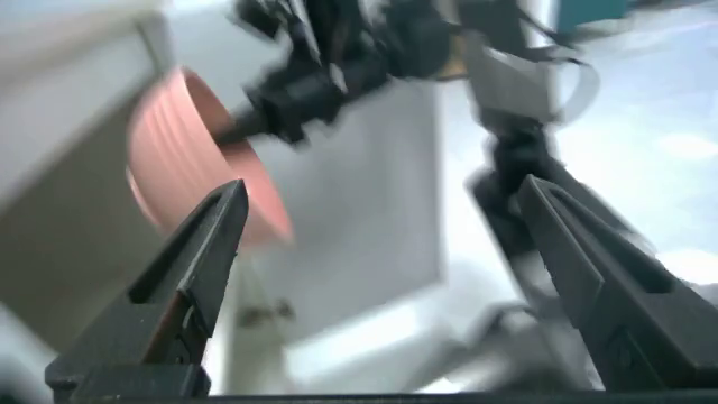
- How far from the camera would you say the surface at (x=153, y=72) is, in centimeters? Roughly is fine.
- ~47 cm
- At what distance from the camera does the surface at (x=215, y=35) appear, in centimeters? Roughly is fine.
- ~48 cm
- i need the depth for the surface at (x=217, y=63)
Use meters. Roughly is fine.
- ~0.49 m
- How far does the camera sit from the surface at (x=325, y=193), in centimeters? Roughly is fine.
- ~65 cm
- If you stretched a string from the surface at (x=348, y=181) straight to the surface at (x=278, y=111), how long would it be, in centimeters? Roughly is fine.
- ~32 cm
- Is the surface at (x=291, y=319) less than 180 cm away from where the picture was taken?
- Yes
